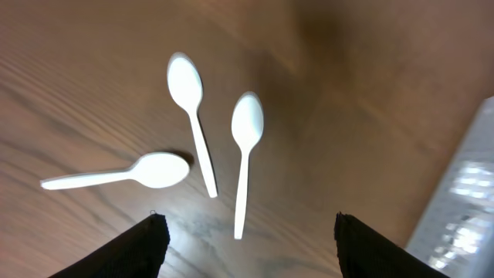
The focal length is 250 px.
**In this image, how far are the gripper's fingertips from the white spoon at (184, 79)? Use a full sentence.**
The white spoon at (184, 79) sits 23.5 centimetres from the gripper's fingertips.

**Moving forward 8 centimetres along where it's aimed, does the hand stay short of the white plastic utensil at (160, 169)? Write 1 for yes and 0 for no.**
1

**From the jaws, how far left or right is the white plastic utensil at (160, 169)? Use a full sentence.**
The side offset from the fingertips to the white plastic utensil at (160, 169) works out to 10.0 centimetres to the left.

